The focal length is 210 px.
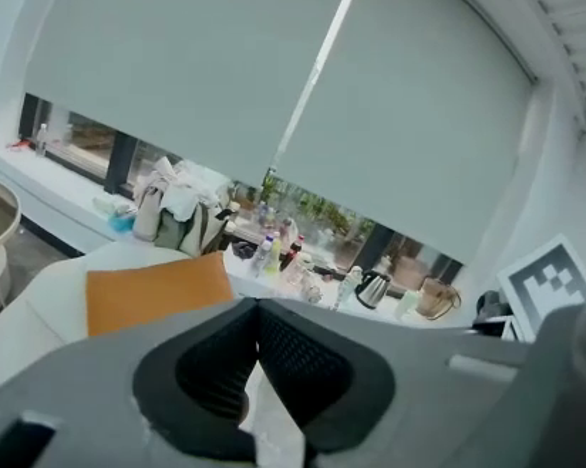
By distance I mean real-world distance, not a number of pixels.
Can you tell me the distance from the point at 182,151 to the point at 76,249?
85.0 centimetres

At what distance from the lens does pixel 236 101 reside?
2.846ft

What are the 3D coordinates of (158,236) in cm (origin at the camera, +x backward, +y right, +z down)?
(-87.5, -61.7, 3.1)

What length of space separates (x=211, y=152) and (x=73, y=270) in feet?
2.63

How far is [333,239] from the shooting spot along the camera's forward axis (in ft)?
5.11

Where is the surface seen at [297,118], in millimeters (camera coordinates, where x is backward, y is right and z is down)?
(-953, 38, -559)

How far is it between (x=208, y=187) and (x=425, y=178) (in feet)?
4.12

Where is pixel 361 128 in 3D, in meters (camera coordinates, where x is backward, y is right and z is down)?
(-1.024, 0.375, -0.533)

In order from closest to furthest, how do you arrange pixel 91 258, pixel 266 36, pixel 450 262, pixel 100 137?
pixel 91 258
pixel 266 36
pixel 100 137
pixel 450 262

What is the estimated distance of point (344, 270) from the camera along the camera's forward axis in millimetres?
1535

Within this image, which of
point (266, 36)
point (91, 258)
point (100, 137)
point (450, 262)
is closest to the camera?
point (91, 258)

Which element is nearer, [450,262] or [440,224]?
[440,224]

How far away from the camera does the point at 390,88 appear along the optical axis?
3.154 feet

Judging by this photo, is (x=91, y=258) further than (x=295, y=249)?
No

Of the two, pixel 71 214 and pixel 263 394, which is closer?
pixel 263 394

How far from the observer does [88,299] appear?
539mm

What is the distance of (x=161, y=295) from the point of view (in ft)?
2.13

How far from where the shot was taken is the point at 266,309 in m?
0.10

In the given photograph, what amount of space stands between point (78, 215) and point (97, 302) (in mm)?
582

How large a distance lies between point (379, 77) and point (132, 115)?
1.32m

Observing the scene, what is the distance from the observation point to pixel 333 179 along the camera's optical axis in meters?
1.11

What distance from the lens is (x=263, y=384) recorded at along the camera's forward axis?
0.68 metres

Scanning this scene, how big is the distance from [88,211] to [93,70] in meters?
0.79
